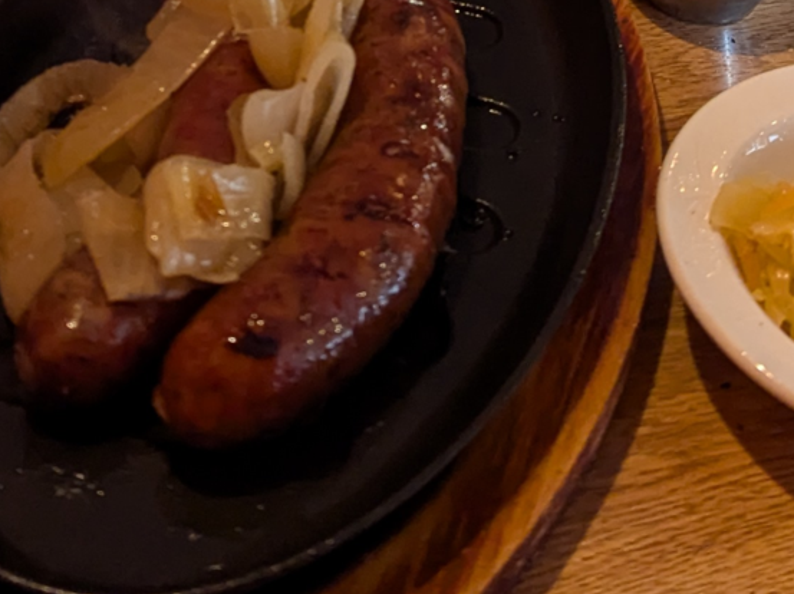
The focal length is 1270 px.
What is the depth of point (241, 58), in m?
0.36
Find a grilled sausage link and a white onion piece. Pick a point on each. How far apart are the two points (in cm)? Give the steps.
Grilled sausage link: at (341, 217), depth ≈ 31.7 cm
White onion piece: at (134, 95), depth ≈ 35.6 cm
Difference in the image plane ≈ 7.2 cm
Depth difference = 35.6 - 31.7 = 3.9 cm
Distance = sqrt(difference in the image plane^2 + depth difference^2) = sqrt(7.2^2 + 3.9^2) = 8.2 cm
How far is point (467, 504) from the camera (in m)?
0.31
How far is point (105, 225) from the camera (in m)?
0.32
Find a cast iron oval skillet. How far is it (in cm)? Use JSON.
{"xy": [430, 365], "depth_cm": 33.5}
